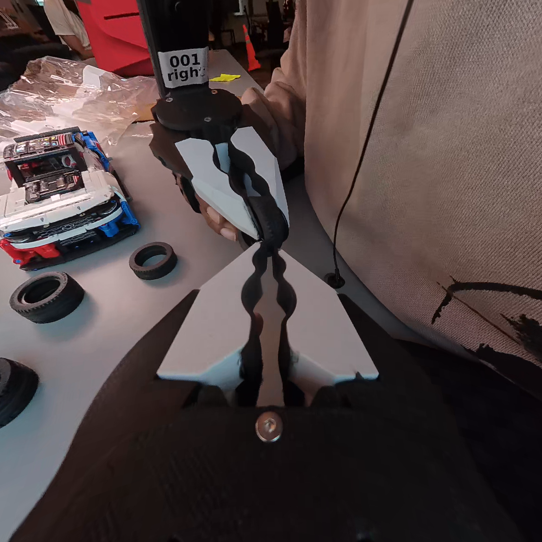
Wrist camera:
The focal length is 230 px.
<question>Could you estimate how far the spot at 78,389 is from the camera? Report lengths in inches.</question>
<answer>Estimated at 6.3 inches.</answer>
<question>which one closer to camera, the spot at 219,434 or the spot at 263,74?</question>
<answer>I'd say the spot at 219,434.</answer>
<question>Give the depth of the spot at 502,319 relative to the camera. Report lengths in inches.</question>
<answer>Depth: 4.5 inches.</answer>
<question>depth from camera for the spot at 219,501
Report lengths in inches.</question>
<answer>It's about 1.6 inches away.</answer>
<question>Who's farther from the camera here, the spot at 140,144 or the spot at 442,189?</question>
<answer>The spot at 140,144 is the farther one.</answer>
<question>Find the distance between the spot at 140,144 and the spot at 442,189. Report lengths in inches.</question>
<answer>About 21.2 inches, straight-line.</answer>
